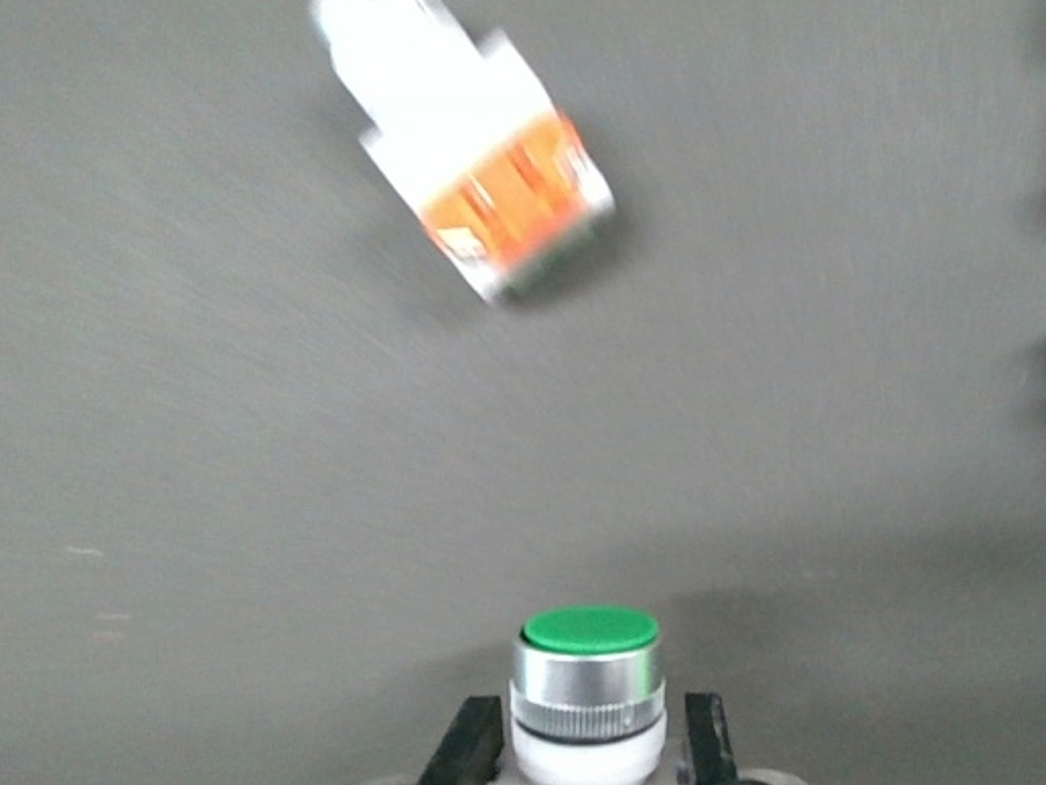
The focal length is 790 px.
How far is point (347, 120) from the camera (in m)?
0.18
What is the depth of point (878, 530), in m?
0.20
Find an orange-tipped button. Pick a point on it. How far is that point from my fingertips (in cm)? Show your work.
Where the fingertips would meet: pixel (593, 774), depth ≈ 16.4 cm
Orange-tipped button: pixel (485, 165), depth ≈ 16.0 cm
Ahead = object depth - fingertip depth = 16.0 - 16.4 = -0.4 cm
Right of the fingertips ≈ -2.2 cm
Down from the fingertips ≈ -12.6 cm
Total distance = √(ahead² + right² + down²) = √((-0.4)² + (-2.2)² + (-12.6)²) = 12.8 cm
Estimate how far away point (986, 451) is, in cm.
19.8
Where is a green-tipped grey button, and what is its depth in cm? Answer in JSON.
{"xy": [588, 712], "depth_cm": 13.2}
